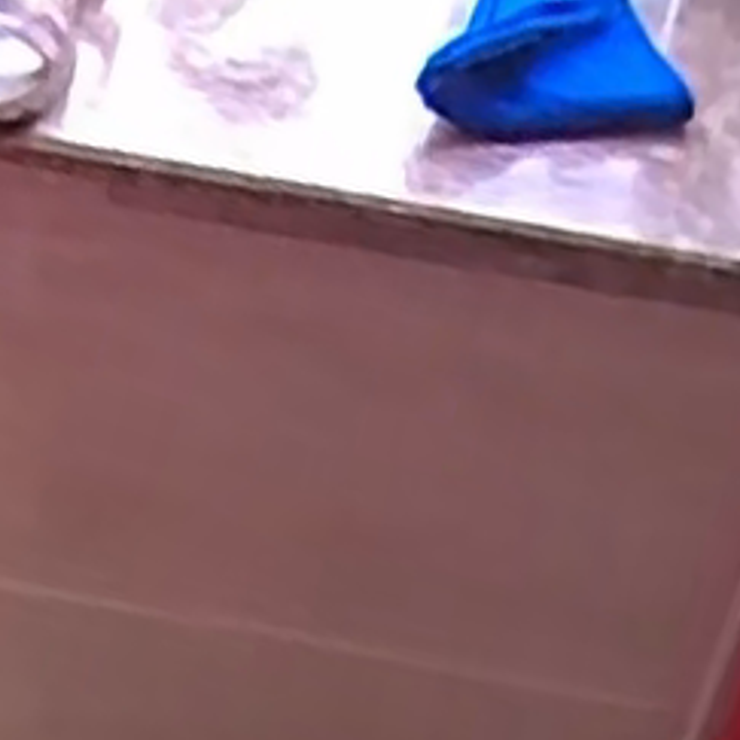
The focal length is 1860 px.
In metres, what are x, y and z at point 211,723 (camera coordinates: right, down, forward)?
(-0.092, 0.205, 1.083)

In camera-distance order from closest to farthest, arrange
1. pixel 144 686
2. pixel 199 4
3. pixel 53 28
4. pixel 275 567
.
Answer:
pixel 53 28, pixel 199 4, pixel 275 567, pixel 144 686

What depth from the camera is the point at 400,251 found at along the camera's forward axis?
79.3cm

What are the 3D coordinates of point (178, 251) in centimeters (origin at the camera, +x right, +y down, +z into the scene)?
(-8.4, -5.2, 81.5)

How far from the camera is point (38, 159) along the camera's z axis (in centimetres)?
79.3

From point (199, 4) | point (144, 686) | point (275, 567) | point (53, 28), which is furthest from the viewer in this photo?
point (144, 686)

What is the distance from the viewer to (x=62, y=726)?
43.95 inches

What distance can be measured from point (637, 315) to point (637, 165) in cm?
7.4

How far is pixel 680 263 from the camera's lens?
2.553ft

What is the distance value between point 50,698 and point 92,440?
0.241 metres

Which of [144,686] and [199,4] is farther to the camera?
[144,686]

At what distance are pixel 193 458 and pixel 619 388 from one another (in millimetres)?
223

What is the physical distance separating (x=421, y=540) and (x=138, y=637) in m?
0.198

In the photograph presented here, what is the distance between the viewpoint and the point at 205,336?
2.817ft

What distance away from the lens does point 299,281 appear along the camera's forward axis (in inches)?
32.19

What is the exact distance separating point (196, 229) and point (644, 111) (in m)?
0.207

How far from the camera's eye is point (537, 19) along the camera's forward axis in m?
0.840

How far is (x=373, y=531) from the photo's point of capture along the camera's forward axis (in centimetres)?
93.9

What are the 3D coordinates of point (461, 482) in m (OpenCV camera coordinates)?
(0.044, 0.054, 0.902)

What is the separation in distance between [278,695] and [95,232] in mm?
340

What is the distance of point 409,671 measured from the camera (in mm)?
991

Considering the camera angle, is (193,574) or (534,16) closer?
(534,16)
